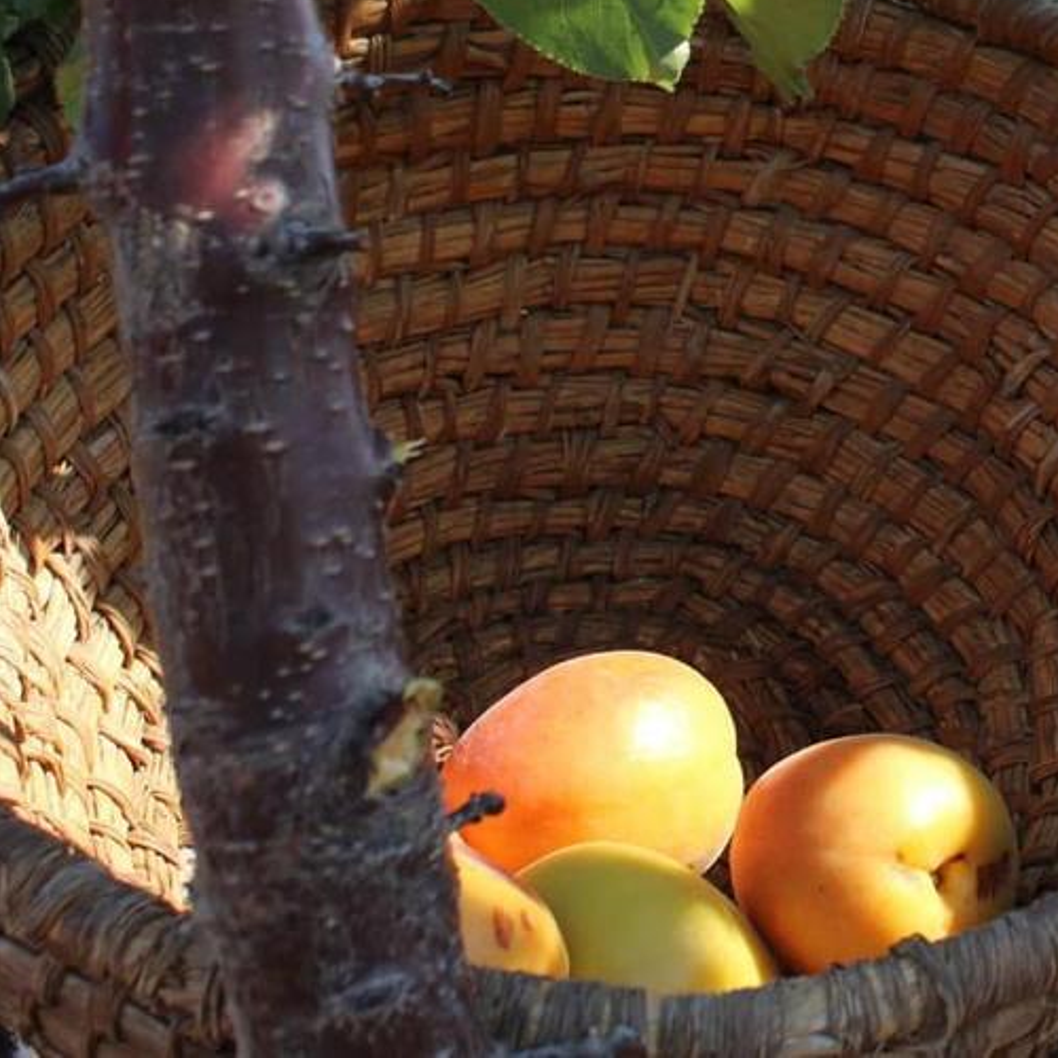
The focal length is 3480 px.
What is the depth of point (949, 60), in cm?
81.6
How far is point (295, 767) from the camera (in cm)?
48.5
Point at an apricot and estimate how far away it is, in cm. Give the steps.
Pixel: (602, 760)
Edges: (443, 775), (735, 750)
Span in pixels = √((735 − 443)² + (775 − 750)²) = 293 px
Actual span ≈ 6.1 cm
Distance from the camera = focal length × actual span ÷ span in pixels = 3480 × 6.1 ÷ 293 = 72.5 cm
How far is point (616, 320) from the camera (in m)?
0.870
